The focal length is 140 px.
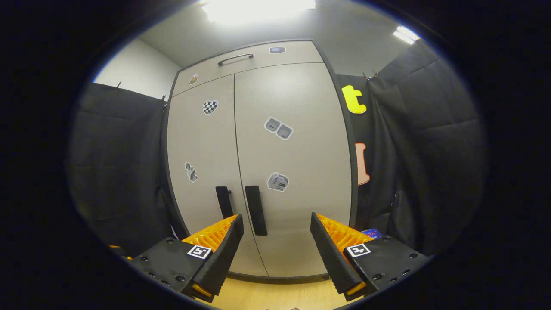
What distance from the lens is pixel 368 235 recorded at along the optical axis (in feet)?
1.634

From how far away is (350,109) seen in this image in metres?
0.802

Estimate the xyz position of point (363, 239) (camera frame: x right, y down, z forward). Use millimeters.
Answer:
(68, 73, 74)

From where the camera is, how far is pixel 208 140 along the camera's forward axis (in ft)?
1.027

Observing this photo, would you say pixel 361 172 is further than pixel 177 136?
Yes

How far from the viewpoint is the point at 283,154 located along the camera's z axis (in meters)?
0.290

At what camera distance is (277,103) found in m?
0.289

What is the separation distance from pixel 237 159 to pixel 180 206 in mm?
280

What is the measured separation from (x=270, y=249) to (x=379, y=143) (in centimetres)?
96.1

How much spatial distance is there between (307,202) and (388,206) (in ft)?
2.820

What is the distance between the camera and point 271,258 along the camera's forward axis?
1.003 ft

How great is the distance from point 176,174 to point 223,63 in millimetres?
413

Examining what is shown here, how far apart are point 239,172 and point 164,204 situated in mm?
1072

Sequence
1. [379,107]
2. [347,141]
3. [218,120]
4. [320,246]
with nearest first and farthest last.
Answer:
[320,246], [347,141], [218,120], [379,107]

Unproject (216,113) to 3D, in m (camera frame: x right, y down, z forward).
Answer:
(-0.153, -0.130, 0.310)

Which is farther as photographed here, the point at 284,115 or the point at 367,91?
the point at 367,91

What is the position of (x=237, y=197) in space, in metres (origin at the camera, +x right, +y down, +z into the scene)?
(-0.093, 0.107, 0.307)

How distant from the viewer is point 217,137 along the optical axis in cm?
31.0

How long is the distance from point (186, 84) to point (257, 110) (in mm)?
310

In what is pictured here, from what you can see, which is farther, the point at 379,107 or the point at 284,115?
the point at 379,107

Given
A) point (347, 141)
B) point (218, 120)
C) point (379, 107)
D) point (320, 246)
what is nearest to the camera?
point (320, 246)

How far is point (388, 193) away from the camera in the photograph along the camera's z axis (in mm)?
684

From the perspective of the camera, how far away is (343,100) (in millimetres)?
266
